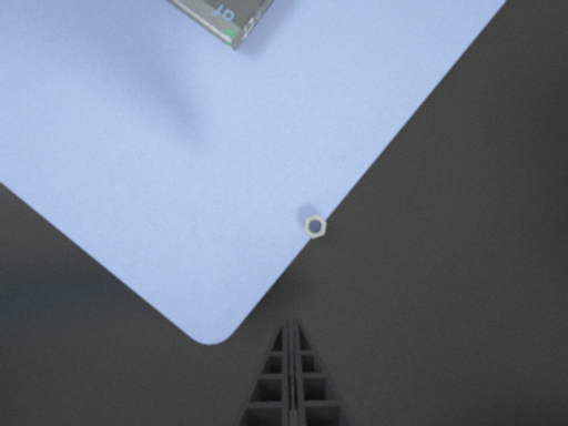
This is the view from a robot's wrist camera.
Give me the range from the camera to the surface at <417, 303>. roughly 199 mm
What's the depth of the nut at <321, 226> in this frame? roughly 190 mm
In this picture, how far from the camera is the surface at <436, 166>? roughly 203 mm
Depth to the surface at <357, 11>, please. roughly 202 mm
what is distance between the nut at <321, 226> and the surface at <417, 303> roughly 81 mm
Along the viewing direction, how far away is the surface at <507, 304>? roughly 203 mm
